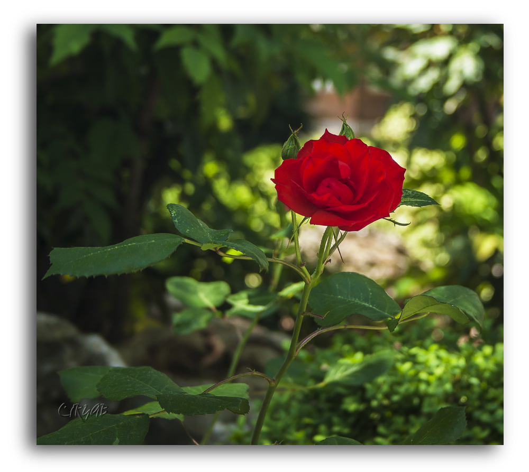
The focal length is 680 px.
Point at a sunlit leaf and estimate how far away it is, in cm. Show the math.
Pixel: (350, 298)
Endpoints: (309, 296), (397, 304)
Span in pixels = √((397 − 309)² + (304 − 296)²) = 88 px
Real span ≈ 5.7 cm
Depth = focal length × real span / span in pixels = 680 × 5.7 / 88 = 44.0 cm
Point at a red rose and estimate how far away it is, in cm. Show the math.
Pixel: (340, 182)
Endpoints: (272, 179), (401, 186)
Span in pixels = √((401 − 272)² + (186 − 179)²) = 129 px
Real span ≈ 7.3 cm
Depth = focal length × real span / span in pixels = 680 × 7.3 / 129 = 38.5 cm
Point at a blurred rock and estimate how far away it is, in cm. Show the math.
Pixel: (358, 252)
Endpoints: (299, 242), (408, 261)
Span in pixels = √((408 − 299)² + (261 − 242)²) = 111 px
Real span ≈ 30.9 cm
Depth = focal length × real span / span in pixels = 680 × 30.9 / 111 = 189.3 cm
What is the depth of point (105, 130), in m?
0.899
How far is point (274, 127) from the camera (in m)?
2.395
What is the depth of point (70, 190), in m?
0.841
